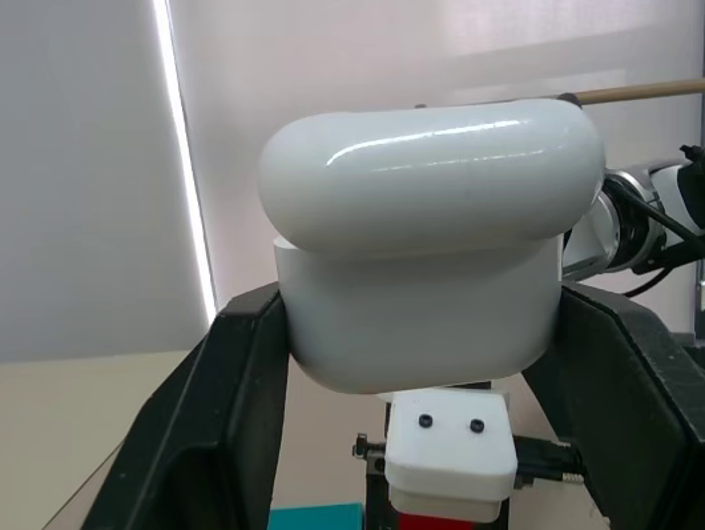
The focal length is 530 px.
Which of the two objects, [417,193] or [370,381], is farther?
[370,381]

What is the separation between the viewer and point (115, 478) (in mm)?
62

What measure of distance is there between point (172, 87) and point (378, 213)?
3.641 ft

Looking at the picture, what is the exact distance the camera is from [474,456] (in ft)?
0.541

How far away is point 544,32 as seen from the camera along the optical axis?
101.0cm

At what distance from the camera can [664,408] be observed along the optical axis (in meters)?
0.061

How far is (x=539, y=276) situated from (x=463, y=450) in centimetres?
9.8

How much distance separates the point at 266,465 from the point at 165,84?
1.110 metres

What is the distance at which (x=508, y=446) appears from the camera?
0.168 meters

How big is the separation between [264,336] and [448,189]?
1.39 inches

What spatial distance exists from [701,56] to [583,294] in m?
1.155

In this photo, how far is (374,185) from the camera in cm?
7.2

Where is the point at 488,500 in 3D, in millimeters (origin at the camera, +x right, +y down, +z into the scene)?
(43, 75, 164)

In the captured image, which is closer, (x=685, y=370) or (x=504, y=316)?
(x=685, y=370)

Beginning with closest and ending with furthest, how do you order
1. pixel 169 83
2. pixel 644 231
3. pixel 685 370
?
pixel 685 370
pixel 644 231
pixel 169 83

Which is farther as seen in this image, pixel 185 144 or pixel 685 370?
pixel 185 144

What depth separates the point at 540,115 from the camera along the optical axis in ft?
0.247

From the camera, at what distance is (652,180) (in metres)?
0.325

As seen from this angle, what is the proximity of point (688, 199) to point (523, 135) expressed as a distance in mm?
306

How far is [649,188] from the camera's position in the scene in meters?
0.323

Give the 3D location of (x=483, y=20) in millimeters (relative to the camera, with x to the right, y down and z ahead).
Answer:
(257, -479, 1020)

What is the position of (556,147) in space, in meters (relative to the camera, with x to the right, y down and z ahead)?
(0.029, -0.017, 0.073)

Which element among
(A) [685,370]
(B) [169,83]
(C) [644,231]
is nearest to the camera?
(A) [685,370]
